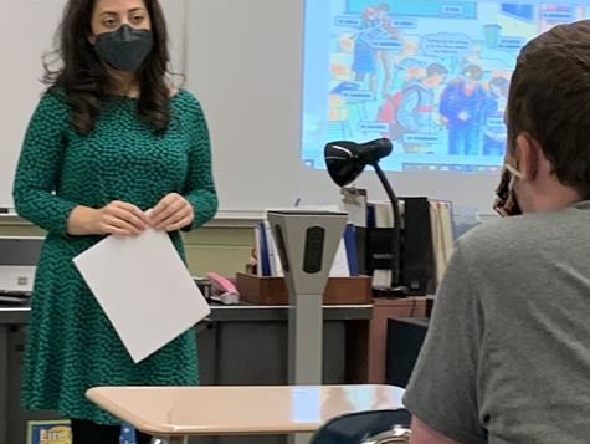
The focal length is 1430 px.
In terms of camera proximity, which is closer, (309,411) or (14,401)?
(309,411)

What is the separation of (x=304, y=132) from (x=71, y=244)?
7.39 ft

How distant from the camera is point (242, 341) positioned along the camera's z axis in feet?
14.2

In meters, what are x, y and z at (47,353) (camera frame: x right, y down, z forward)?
(-0.58, 0.31, 3.38)

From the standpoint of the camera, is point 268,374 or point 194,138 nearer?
point 194,138

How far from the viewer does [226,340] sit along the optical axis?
170 inches

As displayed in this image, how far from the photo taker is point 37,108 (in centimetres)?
339

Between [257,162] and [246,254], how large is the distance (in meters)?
0.36

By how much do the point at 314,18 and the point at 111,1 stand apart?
89.9 inches

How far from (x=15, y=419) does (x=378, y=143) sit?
132 centimetres

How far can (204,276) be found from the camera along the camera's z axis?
525 cm

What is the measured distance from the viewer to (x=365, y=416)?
6.99ft

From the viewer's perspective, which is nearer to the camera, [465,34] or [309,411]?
[309,411]

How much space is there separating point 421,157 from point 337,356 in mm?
1442

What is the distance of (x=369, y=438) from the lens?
83.0 inches

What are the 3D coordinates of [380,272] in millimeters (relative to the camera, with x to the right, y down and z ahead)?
(273, 162, 4571)

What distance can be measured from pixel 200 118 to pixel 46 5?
1913 millimetres

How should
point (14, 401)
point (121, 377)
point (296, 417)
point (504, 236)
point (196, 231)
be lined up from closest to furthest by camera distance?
point (504, 236)
point (296, 417)
point (121, 377)
point (14, 401)
point (196, 231)

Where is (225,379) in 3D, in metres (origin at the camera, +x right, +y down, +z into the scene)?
(-0.21, 0.48, 4.33)

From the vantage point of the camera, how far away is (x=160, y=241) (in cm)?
334

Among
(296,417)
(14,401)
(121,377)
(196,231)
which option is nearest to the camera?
(296,417)

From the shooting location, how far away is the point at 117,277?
3.31 meters

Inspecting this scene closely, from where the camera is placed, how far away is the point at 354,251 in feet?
14.7
